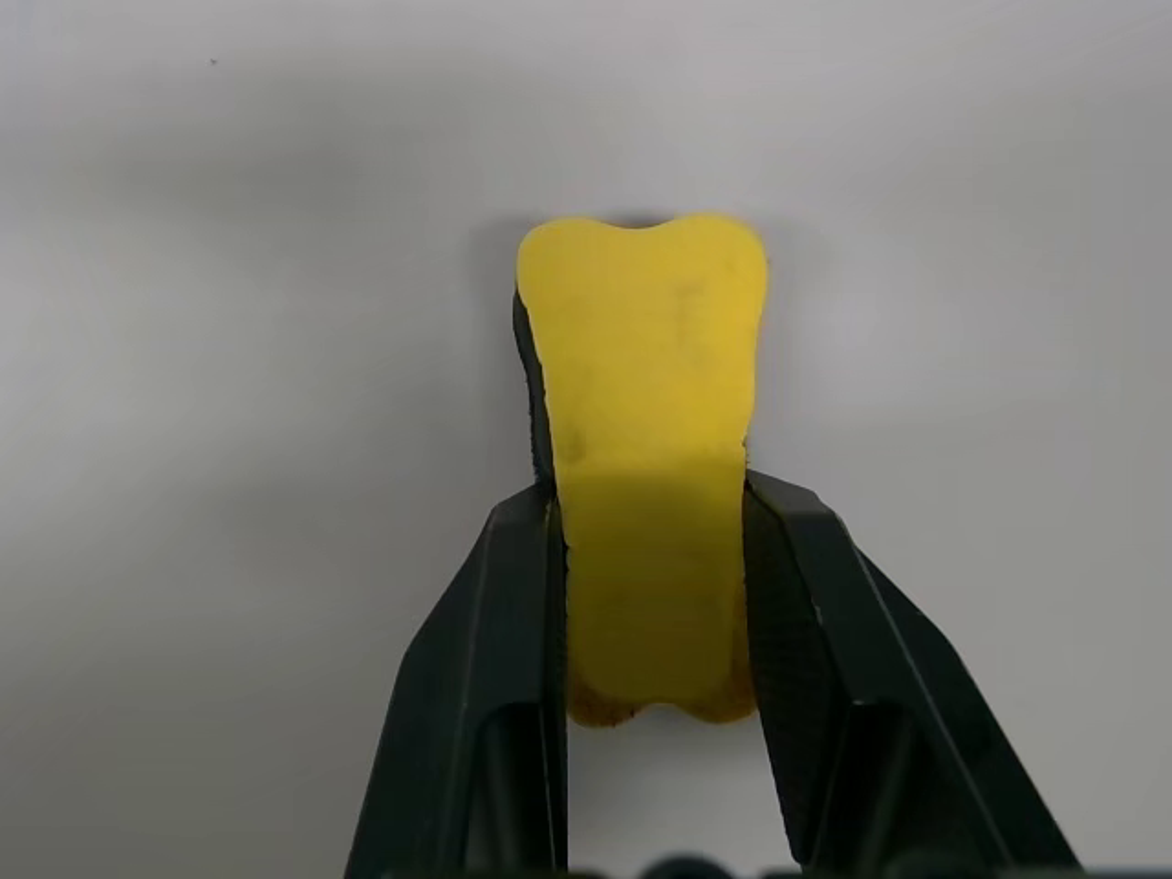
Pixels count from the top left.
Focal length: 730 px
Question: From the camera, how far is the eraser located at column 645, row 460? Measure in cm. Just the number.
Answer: 8.8

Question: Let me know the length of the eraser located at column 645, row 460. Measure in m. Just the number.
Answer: 0.060

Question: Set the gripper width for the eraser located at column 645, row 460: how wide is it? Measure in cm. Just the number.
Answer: 2.7

